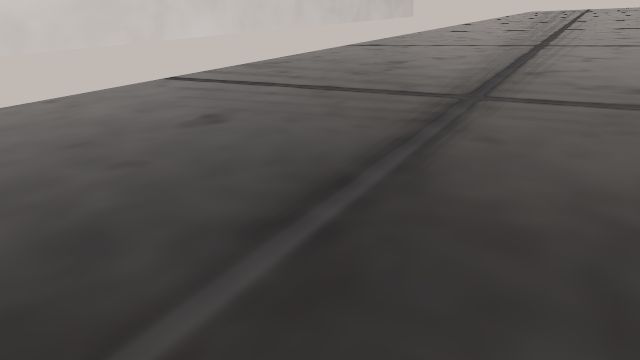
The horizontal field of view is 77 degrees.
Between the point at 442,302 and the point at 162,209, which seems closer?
the point at 442,302

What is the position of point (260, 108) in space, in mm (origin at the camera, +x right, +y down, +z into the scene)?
(-62, -75, 421)

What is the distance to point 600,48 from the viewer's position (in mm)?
786

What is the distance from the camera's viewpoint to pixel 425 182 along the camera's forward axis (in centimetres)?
22.4

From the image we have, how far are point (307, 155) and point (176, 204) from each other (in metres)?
0.097

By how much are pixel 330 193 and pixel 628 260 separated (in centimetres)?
12.9

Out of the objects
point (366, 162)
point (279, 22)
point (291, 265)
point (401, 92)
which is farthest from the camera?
point (279, 22)

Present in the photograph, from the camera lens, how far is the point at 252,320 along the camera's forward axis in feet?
0.422

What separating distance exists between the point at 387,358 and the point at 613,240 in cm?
11.3

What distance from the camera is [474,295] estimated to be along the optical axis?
0.135m

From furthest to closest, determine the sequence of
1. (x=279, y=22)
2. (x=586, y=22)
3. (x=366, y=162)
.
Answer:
(x=279, y=22), (x=586, y=22), (x=366, y=162)

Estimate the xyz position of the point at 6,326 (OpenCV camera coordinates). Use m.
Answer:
(-0.102, 0.048, 0.131)

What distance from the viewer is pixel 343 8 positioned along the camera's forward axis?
325.2cm

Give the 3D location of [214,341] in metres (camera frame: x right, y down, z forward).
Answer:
(-0.032, 0.048, 0.121)

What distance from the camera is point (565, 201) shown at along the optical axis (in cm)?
19.5

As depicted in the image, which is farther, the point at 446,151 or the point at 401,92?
the point at 401,92

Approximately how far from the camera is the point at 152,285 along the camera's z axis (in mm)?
148

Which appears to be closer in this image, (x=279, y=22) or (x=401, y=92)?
(x=401, y=92)

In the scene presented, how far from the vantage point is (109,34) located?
172.2 centimetres

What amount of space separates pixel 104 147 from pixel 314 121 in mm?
172

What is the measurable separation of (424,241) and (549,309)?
0.170 ft

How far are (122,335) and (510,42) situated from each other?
109.0cm

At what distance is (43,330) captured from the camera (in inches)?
5.07
